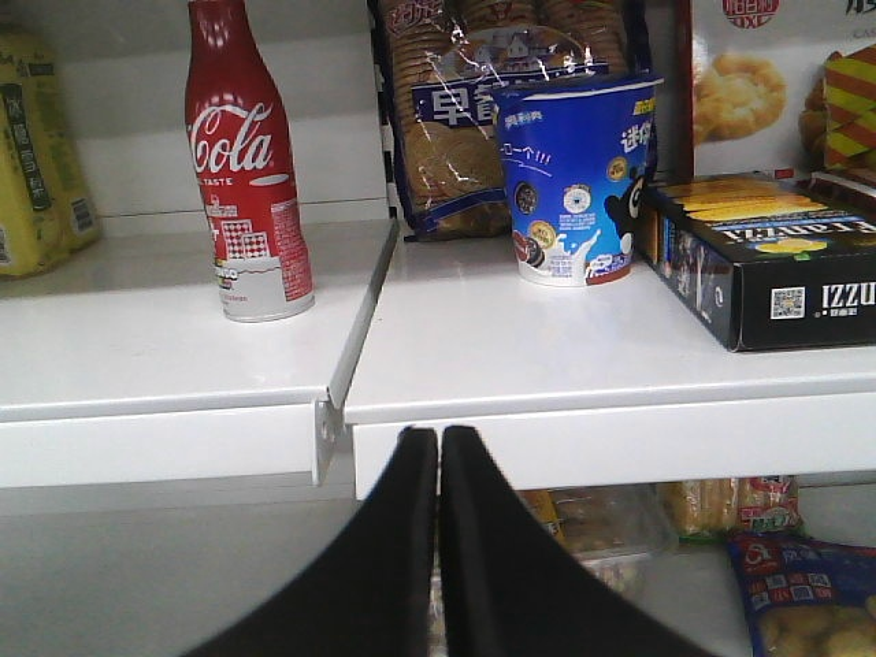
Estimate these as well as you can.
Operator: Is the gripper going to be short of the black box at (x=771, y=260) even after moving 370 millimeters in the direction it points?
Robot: no
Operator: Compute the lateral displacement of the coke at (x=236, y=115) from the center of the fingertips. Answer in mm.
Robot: 98 millimeters left
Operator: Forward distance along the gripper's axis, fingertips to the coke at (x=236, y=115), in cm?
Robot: 24.9 centimeters
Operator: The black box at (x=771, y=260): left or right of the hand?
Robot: right
